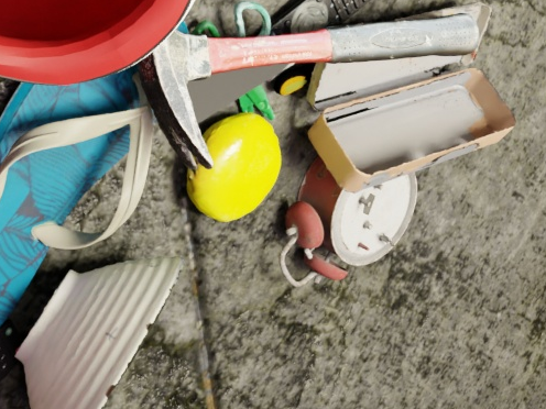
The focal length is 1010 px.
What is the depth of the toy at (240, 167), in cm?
83.8
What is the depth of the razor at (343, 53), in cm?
89.2
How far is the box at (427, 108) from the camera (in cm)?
90.7
